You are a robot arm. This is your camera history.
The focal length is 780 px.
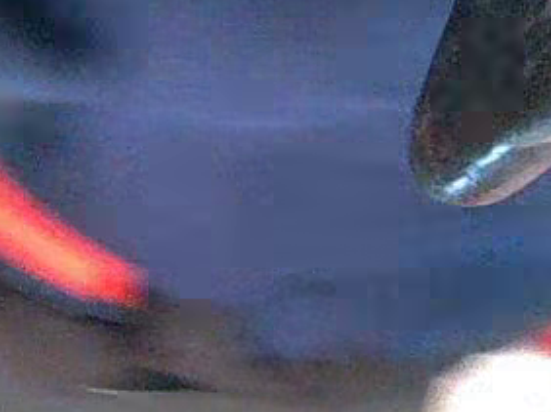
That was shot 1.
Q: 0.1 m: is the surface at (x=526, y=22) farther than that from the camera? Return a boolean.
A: False
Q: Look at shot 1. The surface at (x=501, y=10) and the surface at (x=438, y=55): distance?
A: 0.015 m
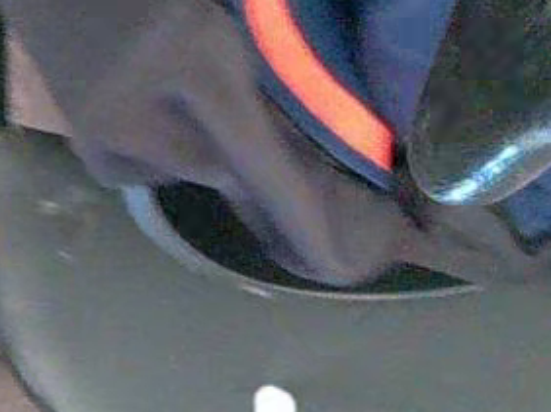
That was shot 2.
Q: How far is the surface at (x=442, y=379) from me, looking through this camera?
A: 0.428 m
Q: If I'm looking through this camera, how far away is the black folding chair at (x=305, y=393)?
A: 0.405 m
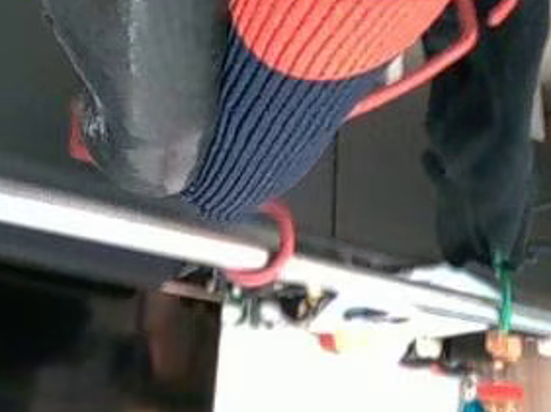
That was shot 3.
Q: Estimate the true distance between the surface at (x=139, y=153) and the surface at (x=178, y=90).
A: 0.013 m
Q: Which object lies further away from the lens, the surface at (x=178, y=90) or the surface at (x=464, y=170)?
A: The surface at (x=464, y=170)
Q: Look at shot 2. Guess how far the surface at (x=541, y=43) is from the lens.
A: 0.081 m
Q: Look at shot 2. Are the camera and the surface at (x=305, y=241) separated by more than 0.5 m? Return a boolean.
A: False
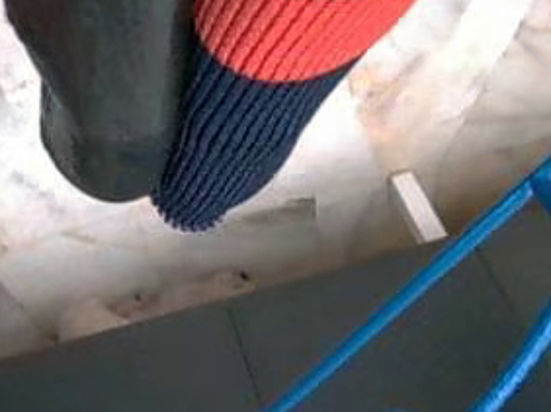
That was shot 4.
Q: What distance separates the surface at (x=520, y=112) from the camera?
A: 1.302 m
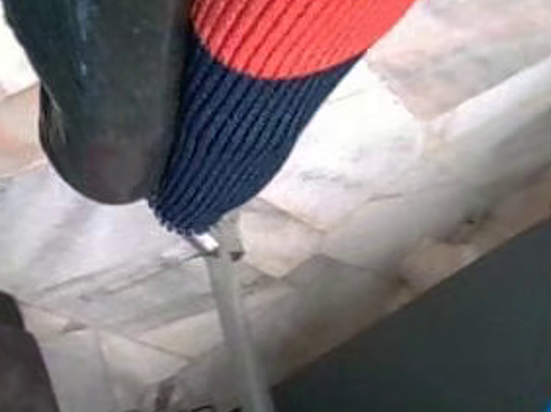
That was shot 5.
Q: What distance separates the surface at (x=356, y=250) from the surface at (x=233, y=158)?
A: 1.317 m
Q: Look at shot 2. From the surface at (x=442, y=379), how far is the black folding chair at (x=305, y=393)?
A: 0.075 m
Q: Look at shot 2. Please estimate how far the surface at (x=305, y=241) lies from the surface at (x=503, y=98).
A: 0.135 m
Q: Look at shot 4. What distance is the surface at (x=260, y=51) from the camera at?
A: 0.065 m
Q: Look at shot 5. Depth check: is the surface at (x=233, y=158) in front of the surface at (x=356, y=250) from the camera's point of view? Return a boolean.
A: True
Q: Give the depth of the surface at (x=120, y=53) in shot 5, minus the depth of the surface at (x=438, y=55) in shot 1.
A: -0.038 m
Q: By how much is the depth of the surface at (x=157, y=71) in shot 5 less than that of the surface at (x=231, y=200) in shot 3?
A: 0.027 m
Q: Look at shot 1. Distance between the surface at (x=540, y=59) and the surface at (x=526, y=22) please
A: 0.004 m
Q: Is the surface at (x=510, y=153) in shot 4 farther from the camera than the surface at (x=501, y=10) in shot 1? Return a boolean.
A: True
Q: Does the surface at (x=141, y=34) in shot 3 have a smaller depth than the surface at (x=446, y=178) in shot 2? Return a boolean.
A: True
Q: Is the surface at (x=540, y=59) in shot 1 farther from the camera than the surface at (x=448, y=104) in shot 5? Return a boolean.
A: False
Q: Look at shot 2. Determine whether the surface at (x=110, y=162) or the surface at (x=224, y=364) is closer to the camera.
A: The surface at (x=110, y=162)
